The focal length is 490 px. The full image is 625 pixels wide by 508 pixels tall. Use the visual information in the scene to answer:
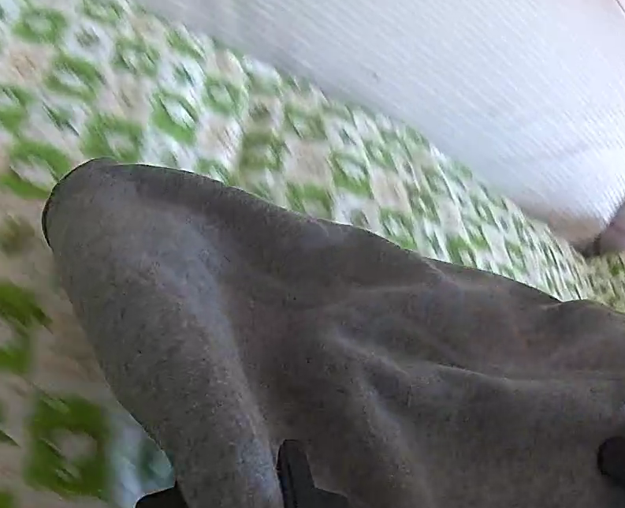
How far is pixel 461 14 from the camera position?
49.9 centimetres

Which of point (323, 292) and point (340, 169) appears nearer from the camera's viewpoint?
point (323, 292)

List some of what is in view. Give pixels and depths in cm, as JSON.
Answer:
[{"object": "grey pants", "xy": [329, 332], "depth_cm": 15.6}]

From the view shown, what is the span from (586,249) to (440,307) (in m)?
0.764

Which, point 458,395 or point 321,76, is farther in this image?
point 321,76

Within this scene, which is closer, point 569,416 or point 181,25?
point 569,416

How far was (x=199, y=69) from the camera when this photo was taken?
1.208 ft

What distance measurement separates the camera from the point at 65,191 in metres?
0.165

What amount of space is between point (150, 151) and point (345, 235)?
0.165 metres

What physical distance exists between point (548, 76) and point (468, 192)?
0.766 ft

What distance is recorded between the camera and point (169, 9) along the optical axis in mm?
433

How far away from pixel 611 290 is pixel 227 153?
26.25 inches

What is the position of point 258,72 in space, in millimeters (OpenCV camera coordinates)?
(-45, -170, 426)

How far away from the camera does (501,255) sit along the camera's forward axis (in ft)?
1.585

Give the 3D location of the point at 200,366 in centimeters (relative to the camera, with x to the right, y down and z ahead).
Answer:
(-2.5, 2.5, 10.4)

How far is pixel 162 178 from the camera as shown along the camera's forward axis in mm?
181

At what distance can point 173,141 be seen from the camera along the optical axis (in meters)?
0.312

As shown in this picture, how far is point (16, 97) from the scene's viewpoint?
0.804 feet
